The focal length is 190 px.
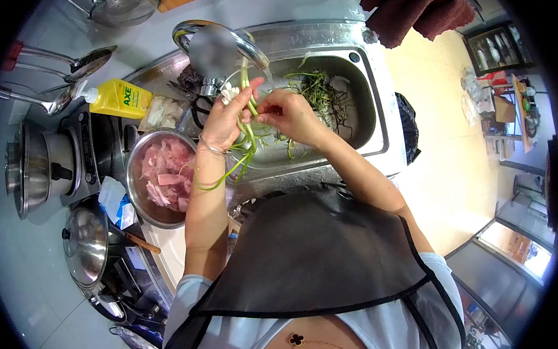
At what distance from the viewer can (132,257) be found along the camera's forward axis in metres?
0.515

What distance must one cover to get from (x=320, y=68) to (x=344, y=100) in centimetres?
14.5

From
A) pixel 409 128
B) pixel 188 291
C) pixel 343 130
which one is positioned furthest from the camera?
pixel 409 128

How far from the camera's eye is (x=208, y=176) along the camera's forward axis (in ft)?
0.978

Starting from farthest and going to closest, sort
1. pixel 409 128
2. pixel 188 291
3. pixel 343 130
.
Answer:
pixel 409 128
pixel 343 130
pixel 188 291

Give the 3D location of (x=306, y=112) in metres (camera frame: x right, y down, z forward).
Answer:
(0.039, -0.089, 0.262)

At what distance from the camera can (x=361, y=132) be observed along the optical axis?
60.0 centimetres

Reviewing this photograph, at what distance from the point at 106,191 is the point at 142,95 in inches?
12.94

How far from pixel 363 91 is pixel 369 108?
0.056m

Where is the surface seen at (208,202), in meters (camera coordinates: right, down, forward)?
(-0.117, 0.045, 0.299)

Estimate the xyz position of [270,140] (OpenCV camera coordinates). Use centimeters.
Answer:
(-2.9, -11.8, 65.5)

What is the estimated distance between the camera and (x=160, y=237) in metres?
0.613

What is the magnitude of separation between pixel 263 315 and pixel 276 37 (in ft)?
2.038

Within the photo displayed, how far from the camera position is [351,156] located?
27.9 centimetres

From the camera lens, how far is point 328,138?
0.890ft

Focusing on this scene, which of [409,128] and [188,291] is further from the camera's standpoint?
[409,128]

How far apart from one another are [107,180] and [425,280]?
791 millimetres

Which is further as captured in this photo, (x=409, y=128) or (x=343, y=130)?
(x=409, y=128)

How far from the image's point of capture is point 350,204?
30.7 centimetres

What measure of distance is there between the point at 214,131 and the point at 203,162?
0.177 ft

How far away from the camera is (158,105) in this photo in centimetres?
44.1

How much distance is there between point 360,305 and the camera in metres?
0.142
